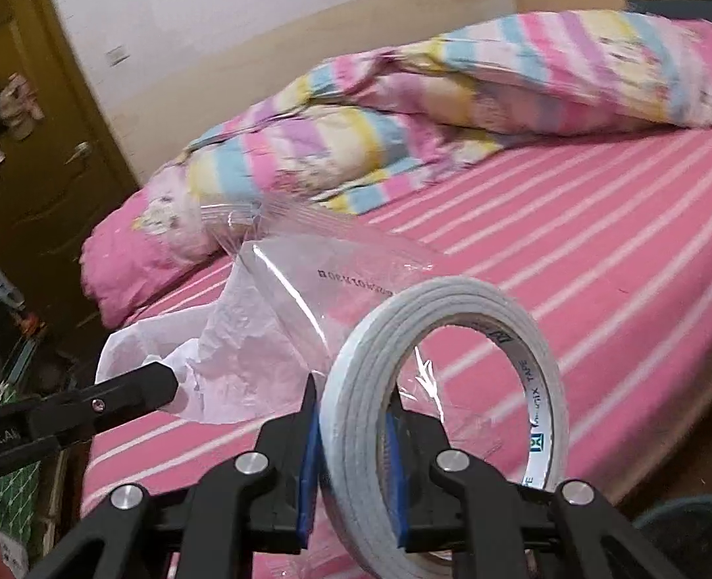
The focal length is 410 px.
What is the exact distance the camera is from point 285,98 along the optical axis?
895 millimetres

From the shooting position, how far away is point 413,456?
0.269 ft

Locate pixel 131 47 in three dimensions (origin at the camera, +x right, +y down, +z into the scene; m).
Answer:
(-1.020, -1.106, 1.400)

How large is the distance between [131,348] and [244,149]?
2.555ft

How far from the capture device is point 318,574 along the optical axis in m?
0.305

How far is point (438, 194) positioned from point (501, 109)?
240mm

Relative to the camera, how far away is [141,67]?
1463 millimetres

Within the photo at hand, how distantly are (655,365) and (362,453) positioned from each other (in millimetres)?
425

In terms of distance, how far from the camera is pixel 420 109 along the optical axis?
2.567ft

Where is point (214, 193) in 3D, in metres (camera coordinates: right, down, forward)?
(-0.297, -0.203, 0.805)

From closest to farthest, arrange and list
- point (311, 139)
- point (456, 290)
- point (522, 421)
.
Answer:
point (456, 290), point (522, 421), point (311, 139)

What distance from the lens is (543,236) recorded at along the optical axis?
0.520m

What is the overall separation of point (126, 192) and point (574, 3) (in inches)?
89.02

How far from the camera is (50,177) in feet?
4.726

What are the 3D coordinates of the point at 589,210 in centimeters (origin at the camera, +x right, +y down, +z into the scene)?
(35.0, -11.8, 52.7)

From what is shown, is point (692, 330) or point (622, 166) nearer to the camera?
point (692, 330)

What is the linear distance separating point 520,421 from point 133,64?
1.970m

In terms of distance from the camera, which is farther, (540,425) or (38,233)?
(38,233)

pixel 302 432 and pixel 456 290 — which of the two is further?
pixel 456 290

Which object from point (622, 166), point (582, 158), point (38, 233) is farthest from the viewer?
point (38, 233)

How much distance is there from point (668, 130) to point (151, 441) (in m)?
1.113

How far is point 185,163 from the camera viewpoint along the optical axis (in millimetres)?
932

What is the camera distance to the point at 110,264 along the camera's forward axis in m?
0.792
